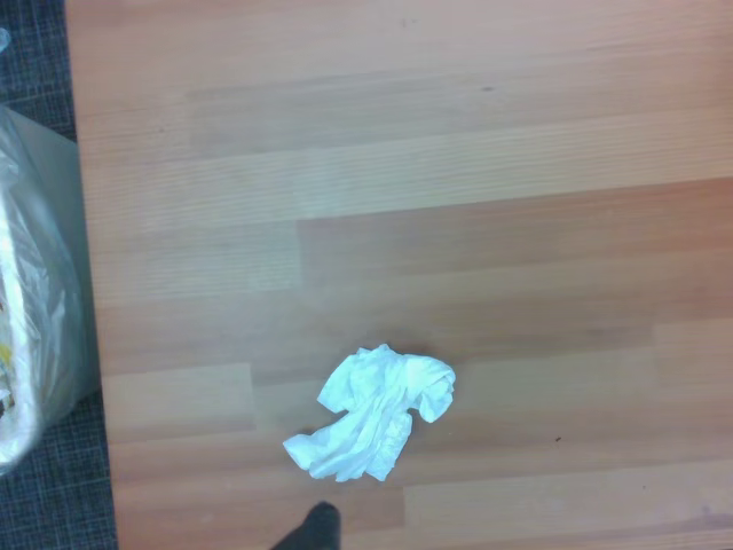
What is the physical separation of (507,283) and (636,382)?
10.0cm

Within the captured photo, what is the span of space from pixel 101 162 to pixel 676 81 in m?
0.36

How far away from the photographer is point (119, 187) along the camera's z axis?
1.417ft

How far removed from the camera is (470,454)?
43.0cm

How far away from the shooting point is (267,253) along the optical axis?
0.43m

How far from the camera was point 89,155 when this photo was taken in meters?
0.43

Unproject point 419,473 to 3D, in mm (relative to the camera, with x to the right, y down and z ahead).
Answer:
(27, 122, 430)

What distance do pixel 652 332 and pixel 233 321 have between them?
0.859 feet

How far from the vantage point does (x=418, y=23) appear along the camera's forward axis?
43.1cm

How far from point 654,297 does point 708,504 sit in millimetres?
133

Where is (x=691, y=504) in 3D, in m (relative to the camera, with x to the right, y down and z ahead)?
(0.196, 0.140, 0.430)

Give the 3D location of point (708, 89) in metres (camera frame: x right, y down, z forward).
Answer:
(0.207, -0.118, 0.432)

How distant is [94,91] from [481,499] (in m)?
0.35

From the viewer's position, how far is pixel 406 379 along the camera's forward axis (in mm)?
412

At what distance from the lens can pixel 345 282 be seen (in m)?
0.43

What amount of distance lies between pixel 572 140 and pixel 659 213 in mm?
71

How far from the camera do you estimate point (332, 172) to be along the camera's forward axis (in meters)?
0.43

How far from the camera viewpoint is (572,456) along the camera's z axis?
1.411 ft
